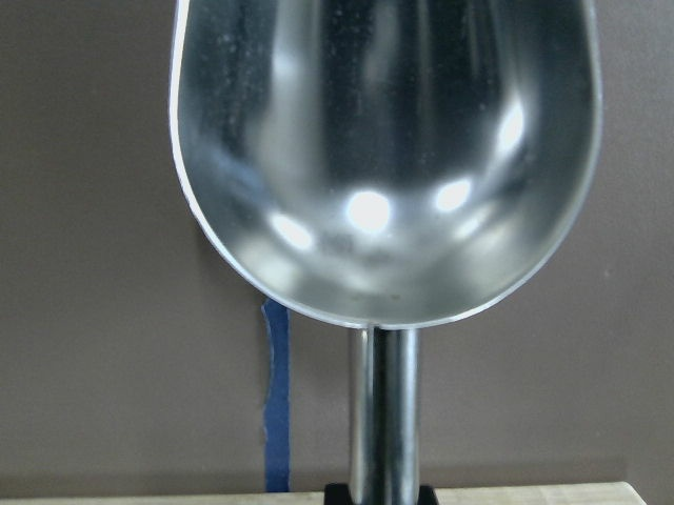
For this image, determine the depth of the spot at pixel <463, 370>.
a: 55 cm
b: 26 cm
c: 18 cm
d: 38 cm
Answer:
c
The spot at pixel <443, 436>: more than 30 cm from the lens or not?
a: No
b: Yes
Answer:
a
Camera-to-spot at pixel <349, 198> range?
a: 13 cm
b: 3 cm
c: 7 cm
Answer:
a
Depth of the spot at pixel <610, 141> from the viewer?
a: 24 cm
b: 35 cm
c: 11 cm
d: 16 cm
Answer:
d
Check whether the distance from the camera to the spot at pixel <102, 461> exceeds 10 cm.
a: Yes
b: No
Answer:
a
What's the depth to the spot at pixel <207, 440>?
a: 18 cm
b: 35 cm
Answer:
a
